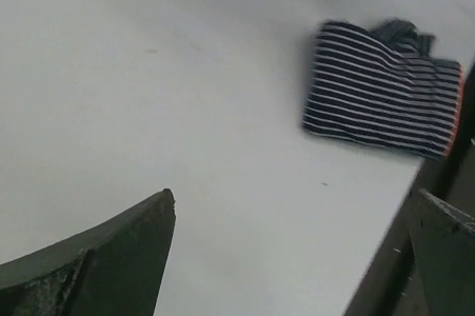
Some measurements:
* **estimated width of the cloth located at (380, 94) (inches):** 5.2
